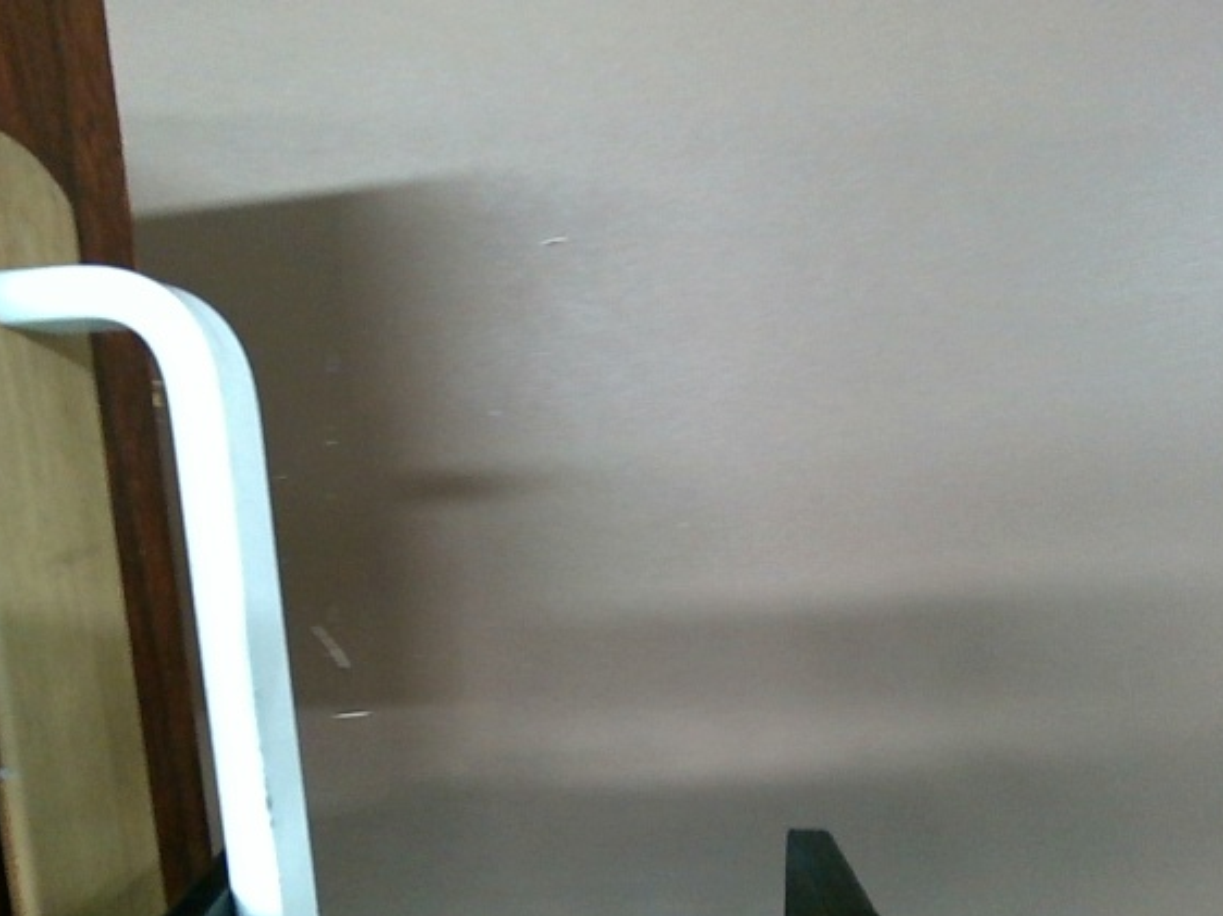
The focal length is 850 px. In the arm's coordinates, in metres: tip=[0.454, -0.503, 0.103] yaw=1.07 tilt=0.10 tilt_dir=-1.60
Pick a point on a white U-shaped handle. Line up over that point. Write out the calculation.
White U-shaped handle: at (70, 299)
Spot straight below the gripper: (592, 676)
Error right in the picture: about -0.059 m
Error up in the picture: about 0.102 m
Picture right, in the arm's axes = (cos(yaw), sin(yaw)) = (cos(1.07), sin(1.07)) = (0.480, 0.877)
Picture up, in the arm's axes = (-sin(yaw), cos(yaw)) = (-0.877, 0.480)
Move = error right * picture right + error up * picture up = -0.059 * (0.480, 0.877) + 0.102 * (-0.877, 0.480) = (-0.118, -0.003) m
New position = tip + move = (0.454, -0.503) + (-0.118, -0.003) = (0.336, -0.506) m
Length of the move = sqrt((-0.118)^2 + (-0.003)^2) = 0.118 m
Lined up to begin with (within 0.02 m)? 0.118 >= 0.02, so no
